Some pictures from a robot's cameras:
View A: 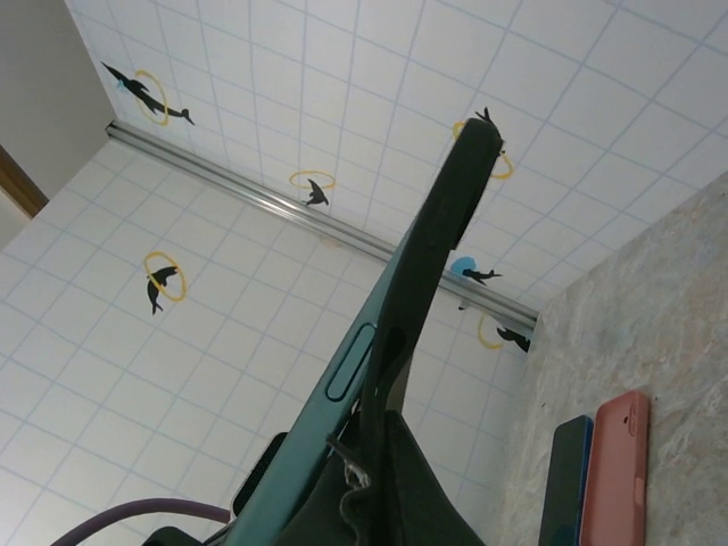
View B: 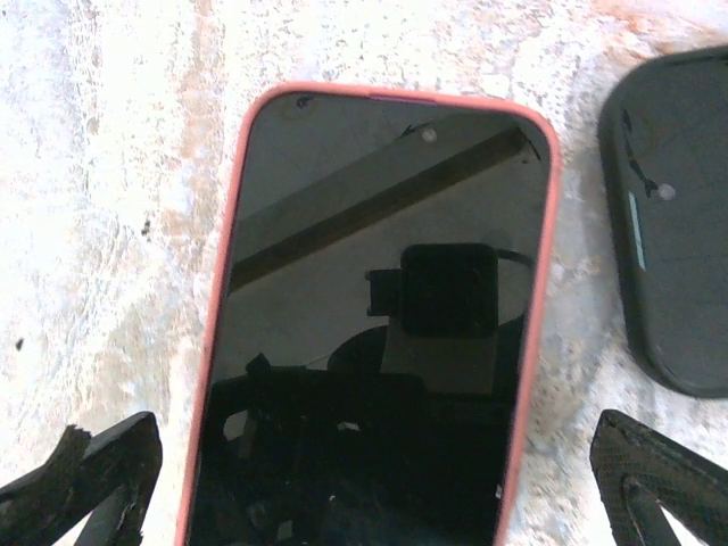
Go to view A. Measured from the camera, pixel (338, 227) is 89.4 cm away.
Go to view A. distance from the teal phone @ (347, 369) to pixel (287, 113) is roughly 68.5 cm
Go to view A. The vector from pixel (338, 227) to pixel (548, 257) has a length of 39.8 cm.
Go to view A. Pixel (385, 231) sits 86.4 cm from the camera.
